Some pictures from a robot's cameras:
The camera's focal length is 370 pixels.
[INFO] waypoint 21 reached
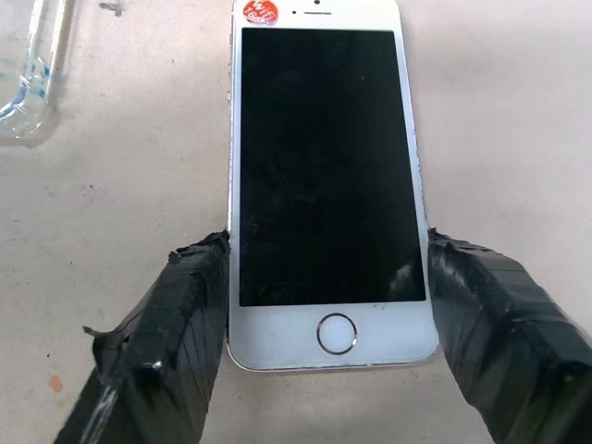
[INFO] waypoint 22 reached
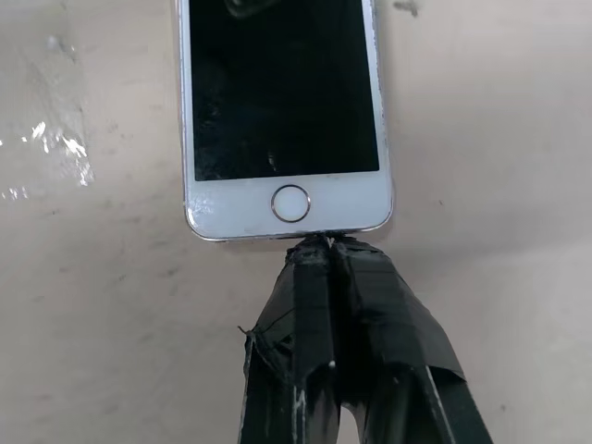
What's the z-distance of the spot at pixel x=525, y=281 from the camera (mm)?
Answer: It's about 112 millimetres away.
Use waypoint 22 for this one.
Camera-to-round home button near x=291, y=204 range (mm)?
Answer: About 99 millimetres.
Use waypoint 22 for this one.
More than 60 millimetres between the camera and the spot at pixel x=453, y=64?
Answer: Yes.
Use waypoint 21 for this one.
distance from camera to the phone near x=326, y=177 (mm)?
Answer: It's roughly 106 millimetres from the lens.
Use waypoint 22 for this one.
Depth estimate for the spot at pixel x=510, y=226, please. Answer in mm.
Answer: I'd estimate 113 millimetres.
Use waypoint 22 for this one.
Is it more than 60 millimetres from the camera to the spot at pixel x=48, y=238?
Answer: Yes.
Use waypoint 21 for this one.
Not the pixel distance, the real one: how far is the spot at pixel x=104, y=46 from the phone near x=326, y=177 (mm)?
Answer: Roughly 89 millimetres.
